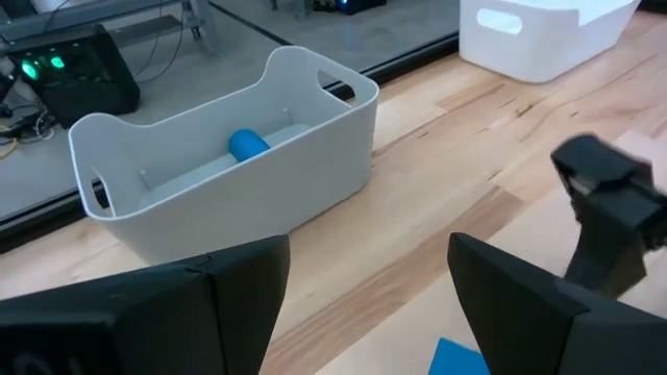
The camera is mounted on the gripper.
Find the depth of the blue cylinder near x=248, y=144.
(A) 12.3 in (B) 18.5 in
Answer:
(A) 12.3 in
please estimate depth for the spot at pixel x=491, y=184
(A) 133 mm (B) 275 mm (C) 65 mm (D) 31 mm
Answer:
(B) 275 mm
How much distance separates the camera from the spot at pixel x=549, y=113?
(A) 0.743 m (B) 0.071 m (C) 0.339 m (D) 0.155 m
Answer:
(C) 0.339 m
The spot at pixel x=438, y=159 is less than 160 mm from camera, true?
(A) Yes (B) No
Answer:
(B) No
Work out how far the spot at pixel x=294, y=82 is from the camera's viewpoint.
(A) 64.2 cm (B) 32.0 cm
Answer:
(B) 32.0 cm
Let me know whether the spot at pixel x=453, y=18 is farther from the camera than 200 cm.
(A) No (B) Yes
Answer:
(B) Yes
